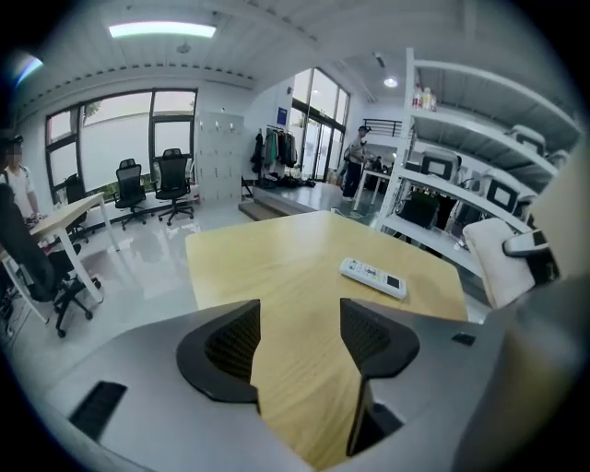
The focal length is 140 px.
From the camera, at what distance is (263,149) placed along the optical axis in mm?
2949

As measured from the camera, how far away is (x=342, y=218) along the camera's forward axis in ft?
1.94

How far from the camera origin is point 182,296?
90.0 cm

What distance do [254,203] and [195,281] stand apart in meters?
2.72

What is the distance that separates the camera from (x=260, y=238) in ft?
1.14

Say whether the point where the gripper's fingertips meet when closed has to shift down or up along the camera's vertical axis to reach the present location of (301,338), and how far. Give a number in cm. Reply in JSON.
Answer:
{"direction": "down", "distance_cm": 7.4}

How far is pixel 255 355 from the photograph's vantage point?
0.12m

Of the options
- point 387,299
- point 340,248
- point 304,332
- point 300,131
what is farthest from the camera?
point 300,131

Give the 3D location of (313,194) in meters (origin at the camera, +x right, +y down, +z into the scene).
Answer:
(0.364, -0.910, 3.150)

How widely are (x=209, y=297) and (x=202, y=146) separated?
294.9cm

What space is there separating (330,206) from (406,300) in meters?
2.40

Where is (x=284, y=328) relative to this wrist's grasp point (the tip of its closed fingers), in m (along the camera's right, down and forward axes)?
(-0.025, 0.066, 0.045)

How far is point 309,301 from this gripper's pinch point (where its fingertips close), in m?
0.10

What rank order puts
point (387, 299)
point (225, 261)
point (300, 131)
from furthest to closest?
point (300, 131), point (225, 261), point (387, 299)

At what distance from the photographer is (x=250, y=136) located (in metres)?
2.81

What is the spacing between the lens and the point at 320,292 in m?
0.22

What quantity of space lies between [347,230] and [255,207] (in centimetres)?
225.2

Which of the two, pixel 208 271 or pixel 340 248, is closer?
pixel 208 271

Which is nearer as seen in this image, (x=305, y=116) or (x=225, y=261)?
(x=225, y=261)

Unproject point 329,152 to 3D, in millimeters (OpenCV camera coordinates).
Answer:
(1289, -3361, 5177)

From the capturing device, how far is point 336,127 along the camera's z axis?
189.52 inches

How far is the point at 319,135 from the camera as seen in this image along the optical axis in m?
4.49

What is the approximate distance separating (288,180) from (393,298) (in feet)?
12.90

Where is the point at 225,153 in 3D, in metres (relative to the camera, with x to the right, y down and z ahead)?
(-1.423, -1.578, 2.315)

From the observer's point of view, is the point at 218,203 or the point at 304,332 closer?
the point at 304,332

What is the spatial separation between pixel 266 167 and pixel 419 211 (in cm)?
329.0

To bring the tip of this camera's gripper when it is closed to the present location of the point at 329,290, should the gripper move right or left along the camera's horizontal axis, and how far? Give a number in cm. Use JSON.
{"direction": "right", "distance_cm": 4.5}
